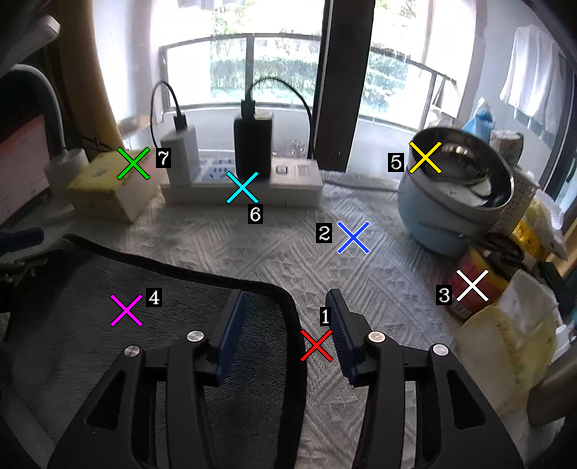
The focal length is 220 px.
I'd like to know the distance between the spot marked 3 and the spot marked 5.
around 13.1 centimetres

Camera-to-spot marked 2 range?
around 21.5 centimetres

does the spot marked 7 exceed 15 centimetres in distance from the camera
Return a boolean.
true

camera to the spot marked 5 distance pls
around 18.2 centimetres

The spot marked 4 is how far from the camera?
around 13.3 centimetres

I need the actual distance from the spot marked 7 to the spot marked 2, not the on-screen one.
around 25.8 centimetres

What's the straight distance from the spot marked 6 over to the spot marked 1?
around 16.8 centimetres

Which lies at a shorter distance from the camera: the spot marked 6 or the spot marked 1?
the spot marked 1

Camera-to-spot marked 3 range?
around 12.4 centimetres

